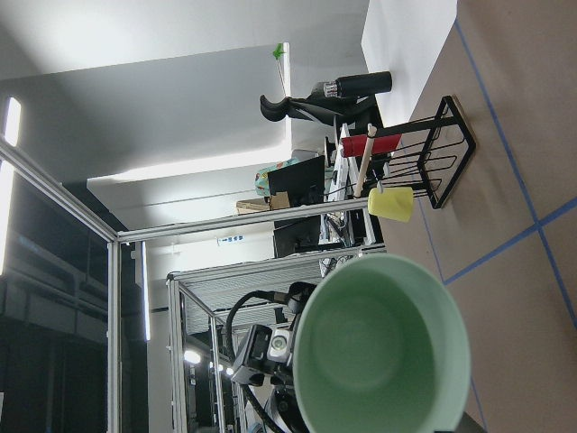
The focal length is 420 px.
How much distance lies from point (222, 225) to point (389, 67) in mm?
796

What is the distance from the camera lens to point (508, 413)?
0.772 m

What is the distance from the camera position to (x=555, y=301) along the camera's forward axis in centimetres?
59.4

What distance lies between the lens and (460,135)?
79.2cm

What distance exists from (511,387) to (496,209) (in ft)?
1.073

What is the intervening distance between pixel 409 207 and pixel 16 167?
2.975ft

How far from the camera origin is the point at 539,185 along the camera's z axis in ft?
1.939

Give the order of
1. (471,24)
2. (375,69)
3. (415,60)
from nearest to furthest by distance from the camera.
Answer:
(471,24) → (415,60) → (375,69)

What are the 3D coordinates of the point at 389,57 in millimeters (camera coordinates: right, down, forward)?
(343, -539, 1422)

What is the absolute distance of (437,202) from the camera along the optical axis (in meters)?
0.934

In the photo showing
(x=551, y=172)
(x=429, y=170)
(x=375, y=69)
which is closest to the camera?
(x=551, y=172)

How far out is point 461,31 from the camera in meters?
0.733

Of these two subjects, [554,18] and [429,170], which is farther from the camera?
[429,170]

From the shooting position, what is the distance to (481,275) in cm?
79.5

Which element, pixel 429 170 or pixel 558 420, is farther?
pixel 429 170

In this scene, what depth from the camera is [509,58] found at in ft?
2.010

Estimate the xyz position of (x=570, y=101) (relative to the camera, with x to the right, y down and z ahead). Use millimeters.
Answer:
(347, -140, 510)

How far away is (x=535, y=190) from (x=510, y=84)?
0.163 metres

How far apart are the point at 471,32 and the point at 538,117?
22.1 cm

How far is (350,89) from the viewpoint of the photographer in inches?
56.33

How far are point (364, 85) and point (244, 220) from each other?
623mm

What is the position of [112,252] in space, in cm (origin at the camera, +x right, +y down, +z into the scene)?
(-59.7, 12.6, 140.9)

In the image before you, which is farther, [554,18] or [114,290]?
[114,290]
